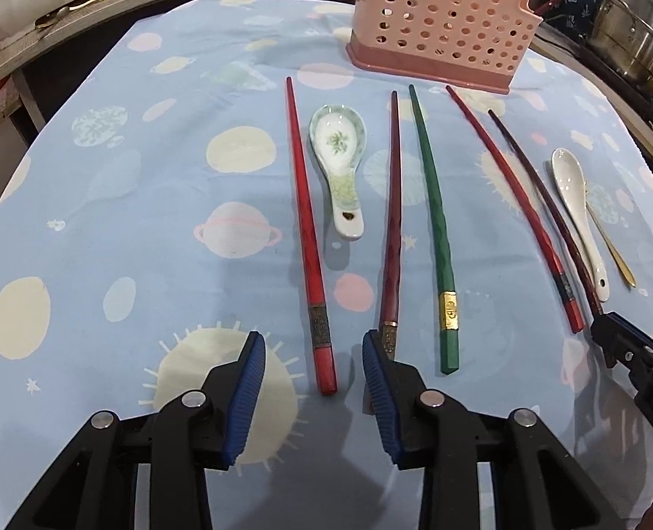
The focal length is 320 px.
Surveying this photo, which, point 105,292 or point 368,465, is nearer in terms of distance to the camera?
point 368,465

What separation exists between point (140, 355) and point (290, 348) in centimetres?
7.0

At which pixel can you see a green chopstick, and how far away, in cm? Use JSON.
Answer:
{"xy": [435, 220], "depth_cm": 17.8}

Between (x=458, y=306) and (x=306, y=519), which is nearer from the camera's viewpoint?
(x=306, y=519)

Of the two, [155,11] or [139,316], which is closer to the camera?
[139,316]

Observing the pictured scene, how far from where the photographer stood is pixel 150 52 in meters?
0.248

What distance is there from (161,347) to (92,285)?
0.056 meters

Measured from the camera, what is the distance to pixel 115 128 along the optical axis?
0.190 m

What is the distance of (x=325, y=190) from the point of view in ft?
0.593

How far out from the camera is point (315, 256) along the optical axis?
0.514ft

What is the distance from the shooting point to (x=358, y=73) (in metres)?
0.252

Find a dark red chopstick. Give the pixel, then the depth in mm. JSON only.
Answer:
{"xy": [391, 240], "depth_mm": 165}

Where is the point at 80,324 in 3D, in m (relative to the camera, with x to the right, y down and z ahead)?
(-0.125, 0.032, 0.125)

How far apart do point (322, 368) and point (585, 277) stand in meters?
0.190

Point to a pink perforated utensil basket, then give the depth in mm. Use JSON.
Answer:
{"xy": [443, 23], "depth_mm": 208}

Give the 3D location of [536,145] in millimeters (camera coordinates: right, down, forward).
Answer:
(198, -110, 237)

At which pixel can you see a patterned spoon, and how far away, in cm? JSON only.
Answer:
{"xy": [339, 163], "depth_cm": 18.8}

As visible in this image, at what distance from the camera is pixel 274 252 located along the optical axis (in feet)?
0.518

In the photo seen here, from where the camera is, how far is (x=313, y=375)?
0.132m

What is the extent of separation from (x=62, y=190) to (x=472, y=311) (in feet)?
0.874

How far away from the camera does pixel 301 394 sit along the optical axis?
12.7 cm
